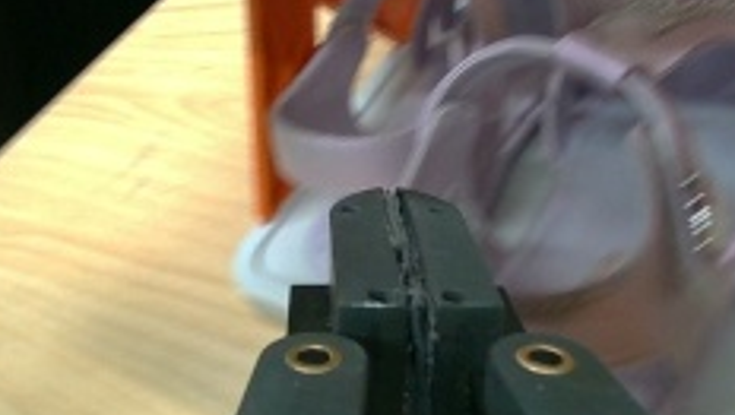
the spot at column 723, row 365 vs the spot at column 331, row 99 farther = the spot at column 331, row 99
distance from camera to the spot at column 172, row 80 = 411 millimetres
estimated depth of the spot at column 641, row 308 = 160 millimetres
